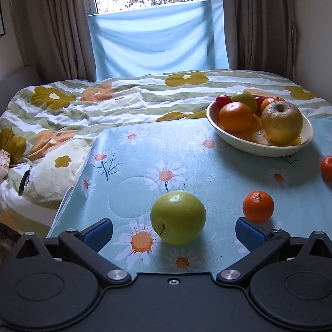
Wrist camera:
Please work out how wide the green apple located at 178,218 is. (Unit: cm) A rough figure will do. 5 cm
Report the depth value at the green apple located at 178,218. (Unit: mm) 171 mm
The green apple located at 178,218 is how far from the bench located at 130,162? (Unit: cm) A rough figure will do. 17 cm
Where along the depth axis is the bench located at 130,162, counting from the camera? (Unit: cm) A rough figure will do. 31 cm
